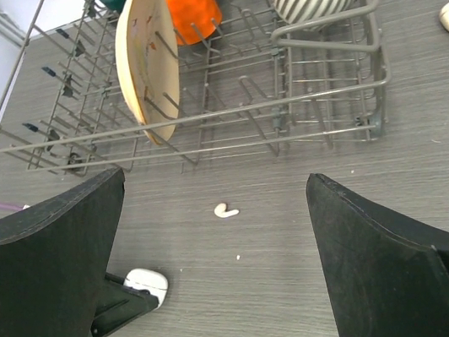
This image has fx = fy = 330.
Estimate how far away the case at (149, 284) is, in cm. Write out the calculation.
True size ≈ 5.4 cm
Endpoints: (131, 270), (165, 296)
Size in pixels = √((165 - 131)² + (296 - 270)²) = 43 px
Depth = focal length · true size / size in pixels = 330 · 5.4 / 43 = 41.4 cm
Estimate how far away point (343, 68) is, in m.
0.449
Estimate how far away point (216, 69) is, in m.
0.536
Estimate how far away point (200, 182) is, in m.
0.467
